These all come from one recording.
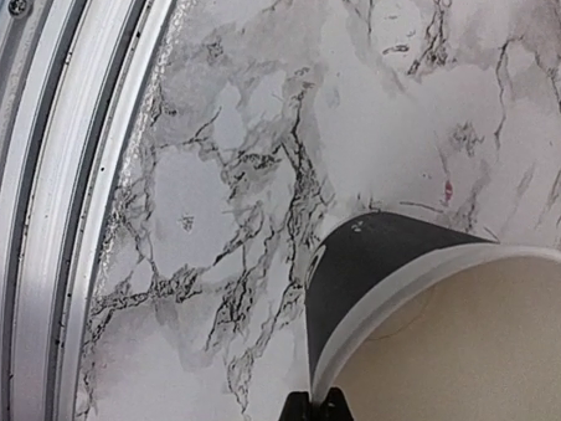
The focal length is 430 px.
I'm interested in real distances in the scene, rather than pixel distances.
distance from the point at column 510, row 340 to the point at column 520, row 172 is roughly 102 millimetres
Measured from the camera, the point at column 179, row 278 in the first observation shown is 189 millimetres away.
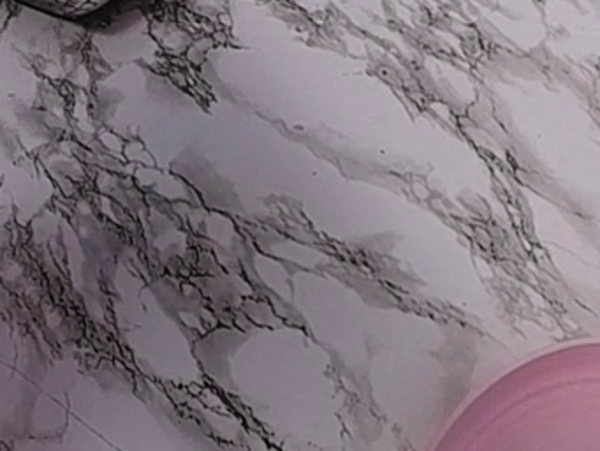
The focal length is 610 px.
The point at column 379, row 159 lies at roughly 332 millimetres from the camera.
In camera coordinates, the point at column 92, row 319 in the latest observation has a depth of 290 millimetres.
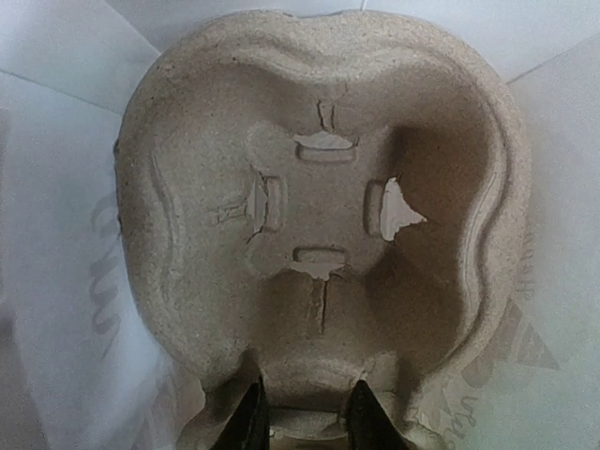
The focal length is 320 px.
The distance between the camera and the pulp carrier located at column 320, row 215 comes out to 105 millimetres.
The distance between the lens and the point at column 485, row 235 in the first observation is 196 millimetres.
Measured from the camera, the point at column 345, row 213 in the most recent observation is 105 millimetres away.
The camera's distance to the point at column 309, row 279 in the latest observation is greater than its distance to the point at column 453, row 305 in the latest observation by 33 millimetres.
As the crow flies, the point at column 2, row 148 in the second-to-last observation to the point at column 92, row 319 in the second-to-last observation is 142 millimetres.
